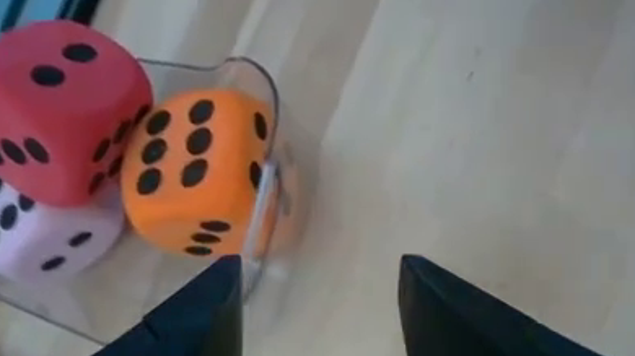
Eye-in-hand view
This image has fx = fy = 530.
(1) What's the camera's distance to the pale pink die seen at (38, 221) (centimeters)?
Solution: 33.2
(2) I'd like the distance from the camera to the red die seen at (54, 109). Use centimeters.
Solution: 28.1
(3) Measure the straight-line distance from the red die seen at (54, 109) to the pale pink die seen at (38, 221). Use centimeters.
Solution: 9.3
